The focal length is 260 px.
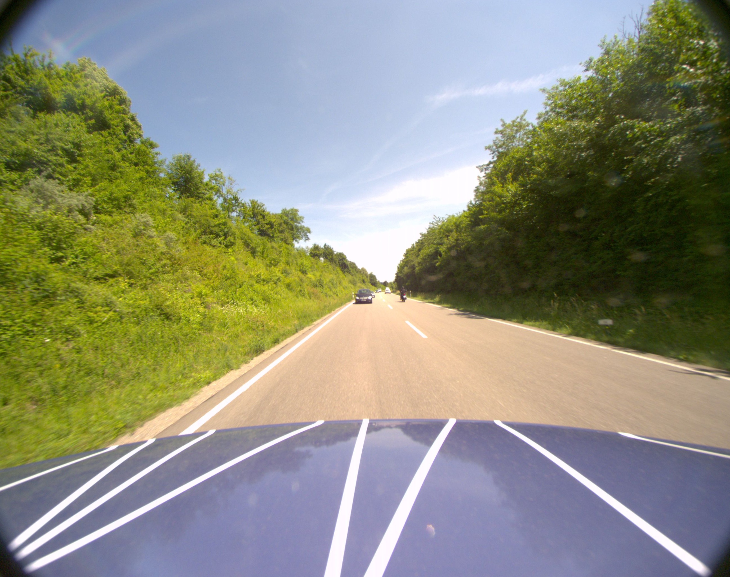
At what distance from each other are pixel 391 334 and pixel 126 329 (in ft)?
27.0

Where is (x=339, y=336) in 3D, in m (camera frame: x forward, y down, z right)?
(9.21, 1.63, -0.96)

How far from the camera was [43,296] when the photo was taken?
19.9ft

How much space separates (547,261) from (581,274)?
1.86 meters

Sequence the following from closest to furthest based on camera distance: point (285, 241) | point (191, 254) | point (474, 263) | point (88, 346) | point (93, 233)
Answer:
1. point (88, 346)
2. point (93, 233)
3. point (191, 254)
4. point (474, 263)
5. point (285, 241)

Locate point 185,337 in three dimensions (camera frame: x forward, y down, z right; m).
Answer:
(8.52, 1.54, -6.00)

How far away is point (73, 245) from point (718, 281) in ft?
68.7

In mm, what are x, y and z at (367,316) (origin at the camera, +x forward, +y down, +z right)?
(15884, 1545, 46)

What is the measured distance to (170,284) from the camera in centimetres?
1213

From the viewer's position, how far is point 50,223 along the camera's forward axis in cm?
843

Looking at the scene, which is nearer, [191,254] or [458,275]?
[191,254]

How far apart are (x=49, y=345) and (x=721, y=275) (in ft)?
57.4

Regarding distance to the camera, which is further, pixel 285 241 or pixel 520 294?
pixel 285 241

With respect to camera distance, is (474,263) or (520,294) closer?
(520,294)

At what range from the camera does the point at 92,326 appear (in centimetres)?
670

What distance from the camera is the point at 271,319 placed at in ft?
50.4

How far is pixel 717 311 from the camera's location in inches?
296

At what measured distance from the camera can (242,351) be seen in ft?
24.9

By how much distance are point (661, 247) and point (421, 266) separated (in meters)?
40.0

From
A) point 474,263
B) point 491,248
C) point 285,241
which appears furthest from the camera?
point 285,241

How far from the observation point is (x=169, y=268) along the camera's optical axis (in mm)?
13499

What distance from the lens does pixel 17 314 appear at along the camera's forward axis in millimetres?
5536

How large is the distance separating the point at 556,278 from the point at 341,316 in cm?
1247
